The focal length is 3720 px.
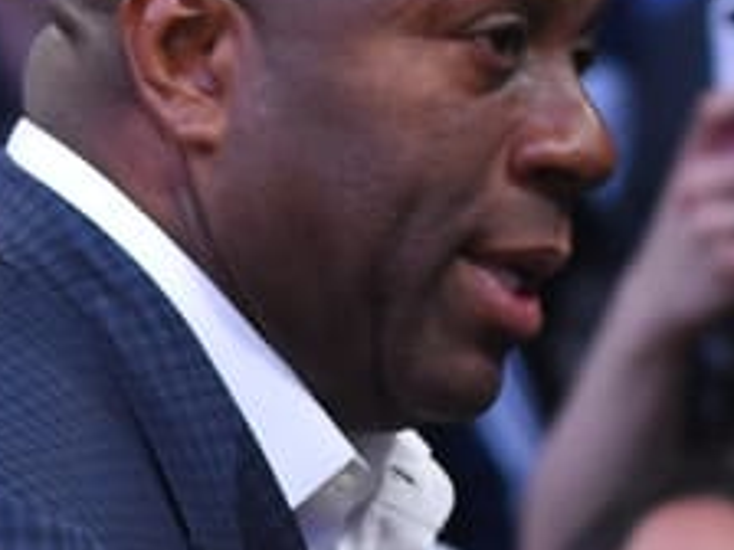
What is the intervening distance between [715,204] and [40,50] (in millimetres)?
1742

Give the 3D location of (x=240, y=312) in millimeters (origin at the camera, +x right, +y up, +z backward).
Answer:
(-59, -18, -1748)

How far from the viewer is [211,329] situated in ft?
5.67

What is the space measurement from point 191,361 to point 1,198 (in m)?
0.13

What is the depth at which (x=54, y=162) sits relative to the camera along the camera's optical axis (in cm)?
175

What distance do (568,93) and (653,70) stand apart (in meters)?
2.57

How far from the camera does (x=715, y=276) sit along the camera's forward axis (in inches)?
138

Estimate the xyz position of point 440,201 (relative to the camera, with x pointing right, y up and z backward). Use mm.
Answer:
(34, 34, -1741)

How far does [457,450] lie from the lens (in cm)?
426

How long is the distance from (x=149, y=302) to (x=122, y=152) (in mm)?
85

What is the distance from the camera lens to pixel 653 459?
3.66 m

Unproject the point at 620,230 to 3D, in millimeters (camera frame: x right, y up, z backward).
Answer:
(293, 51, -4295)

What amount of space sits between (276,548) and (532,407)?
344cm

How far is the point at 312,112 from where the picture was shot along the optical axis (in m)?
1.72

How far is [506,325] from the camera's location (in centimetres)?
179

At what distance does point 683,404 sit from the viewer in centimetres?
379

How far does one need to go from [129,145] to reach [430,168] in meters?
0.14

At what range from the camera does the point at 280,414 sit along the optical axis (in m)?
1.75
